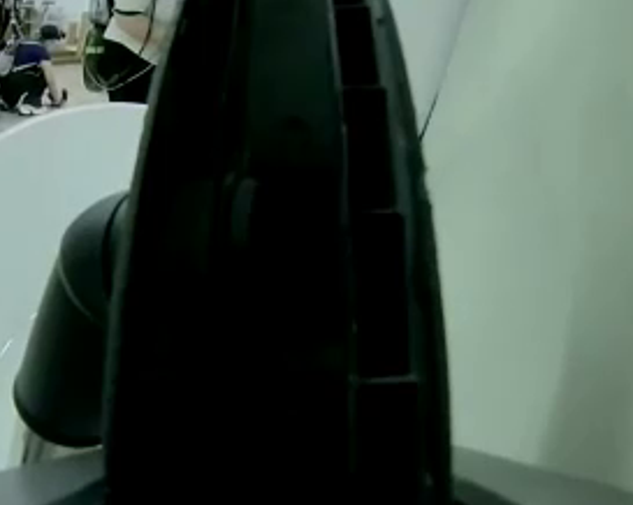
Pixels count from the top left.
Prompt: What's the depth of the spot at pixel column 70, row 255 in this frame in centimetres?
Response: 8.7

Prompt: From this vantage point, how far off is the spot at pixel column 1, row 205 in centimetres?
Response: 68.0

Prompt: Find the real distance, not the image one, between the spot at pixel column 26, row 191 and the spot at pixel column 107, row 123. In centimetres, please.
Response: 30.3

